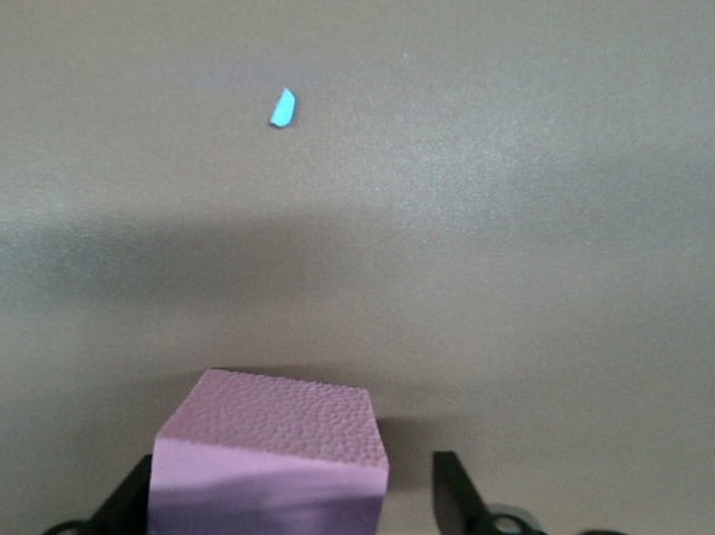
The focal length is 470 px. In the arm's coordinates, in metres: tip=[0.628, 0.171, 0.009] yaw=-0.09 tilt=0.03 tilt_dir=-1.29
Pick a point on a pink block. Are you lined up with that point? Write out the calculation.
Pink block: pixel (270, 482)
Where the gripper would land: (302, 459)
Error right in the image ≈ -0.006 m
Error up in the image ≈ 0.018 m, ignoring height (the point only appears below the landing spot because of the viewpoint)
Image right, in the arm's axes = (cos(yaw), sin(yaw)) = (cos(-0.09), sin(-0.09)) = (0.996, -0.090)
Image up, in the arm's axes = (-sin(yaw), cos(yaw)) = (0.090, 0.996)
Move = error right × image right + error up × image up = -0.006 × (0.996, -0.090) + 0.018 × (0.090, 0.996) = (-0.004, 0.018) m
Target = tip + move = (0.628, 0.171) + (-0.004, 0.018) = (0.624, 0.189) m
Length of the move = √((-0.004)² + 0.018²) = 0.018 m
Lined up (within 0.02 m)? 0.018 < 0.02, so yes
